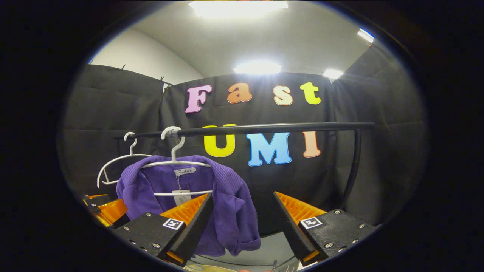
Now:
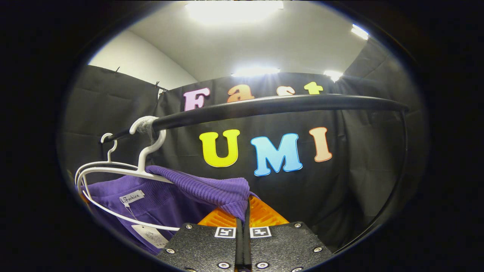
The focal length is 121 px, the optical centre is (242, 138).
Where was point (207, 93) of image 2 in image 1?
[209, 89]
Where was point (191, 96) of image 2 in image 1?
[194, 92]
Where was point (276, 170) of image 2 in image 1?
[268, 162]
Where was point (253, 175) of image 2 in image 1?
[247, 165]
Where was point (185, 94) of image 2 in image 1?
[189, 90]
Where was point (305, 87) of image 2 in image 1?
[301, 87]
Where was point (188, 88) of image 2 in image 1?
[191, 84]
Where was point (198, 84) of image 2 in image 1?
[201, 81]
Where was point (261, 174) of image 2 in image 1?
[254, 164]
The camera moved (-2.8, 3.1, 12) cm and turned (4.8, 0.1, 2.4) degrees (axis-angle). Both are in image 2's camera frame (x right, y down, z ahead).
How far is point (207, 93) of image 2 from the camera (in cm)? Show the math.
Same point in image 1: (209, 89)
Lens distortion: too large to triangulate
Depth ≈ 102.8 cm
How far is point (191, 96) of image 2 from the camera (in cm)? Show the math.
Same point in image 1: (194, 92)
Lens distortion: too large to triangulate
Depth ≈ 103.8 cm
